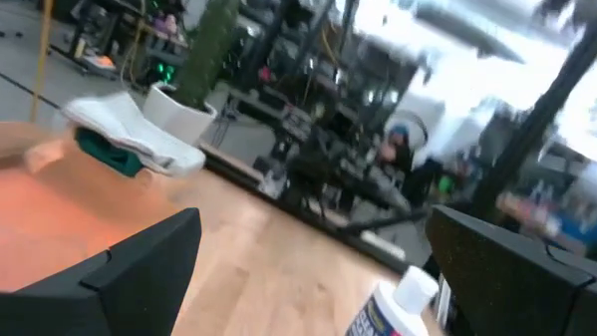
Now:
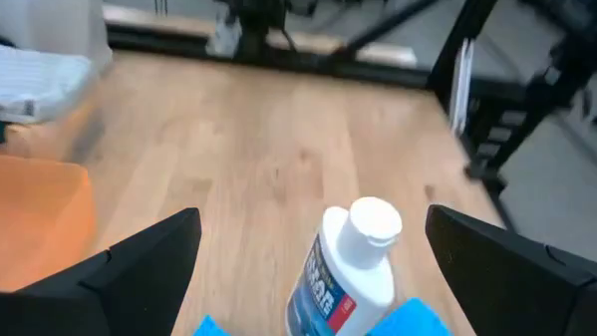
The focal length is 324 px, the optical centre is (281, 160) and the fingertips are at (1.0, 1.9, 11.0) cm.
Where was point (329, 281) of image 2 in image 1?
[380, 324]
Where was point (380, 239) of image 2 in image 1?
[428, 289]
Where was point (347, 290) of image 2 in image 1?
[397, 328]
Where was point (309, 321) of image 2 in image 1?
out of view
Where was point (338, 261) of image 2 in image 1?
[392, 306]
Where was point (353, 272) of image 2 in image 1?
[403, 315]
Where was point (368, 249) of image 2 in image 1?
[419, 296]
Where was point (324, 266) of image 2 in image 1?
[377, 315]
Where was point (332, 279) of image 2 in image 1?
[384, 322]
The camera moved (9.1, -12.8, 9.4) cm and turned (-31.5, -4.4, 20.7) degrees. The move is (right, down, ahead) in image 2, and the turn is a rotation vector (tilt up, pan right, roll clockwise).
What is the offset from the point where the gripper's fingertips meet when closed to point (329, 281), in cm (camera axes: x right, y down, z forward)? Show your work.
Same point in image 1: (380, 324)
Lens distortion: small
Corrected for the turn = (380, 324) rotated by (31.5, 4.4, -20.7) degrees = (417, 92)
Parallax in y = 92 - 281 = -189 px
Pixels from centre = 92 - 160 = -68 px
Depth = (focal length · move down - pixels from centre · move ahead) / parallax = (324 · (-12.8) - (-68) · 9.4) / (-189) = (-4147.2 - (-639.2)) / (-189) = -3508 / (-189) = 18.6 cm
Right of the camera = (x - centre x) · depth / focal length = (329 - 281) · 18.6 / 324 = 2.8 cm
Down from the camera = (y - centre y) · depth / focal length = (281 - 160) · 18.6 / 324 = 6.9 cm
From the fingertips = (right, down, depth) - fingertips = (2.8, 6.9, 18.6) - (1.0, 1.9, 11.0) = (1.8, 5.0, 7.6) cm
Between the fingers? no
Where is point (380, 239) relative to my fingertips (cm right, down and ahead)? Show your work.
Same point in image 1: (428, 289)
Lens distortion: small
Corrected for the turn = (428, 289) rotated by (31.5, 4.4, -20.7) degrees = (461, 43)
Parallax in y = 43 - 239 = -196 px
Pixels from centre = 43 - 160 = -117 px
Depth = (focal length · move down - pixels from centre · move ahead) / parallax = (324 · (-12.8) - (-117) · 9.4) / (-196) = (-4147.2 - (-1099.8)) / (-196) = -3047.4 / (-196) = 15.5 cm
Right of the camera = (x - centre x) · depth / focal length = (380 - 281) · 15.5 / 324 = 4.7 cm
Down from the camera = (y - centre y) · depth / focal length = (239 - 160) · 15.5 / 324 = 3.8 cm
From the fingertips = (right, down, depth) - fingertips = (4.7, 3.8, 15.5) - (1.0, 1.9, 11.0) = (3.7, 1.9, 4.5) cm
Between the fingers? no
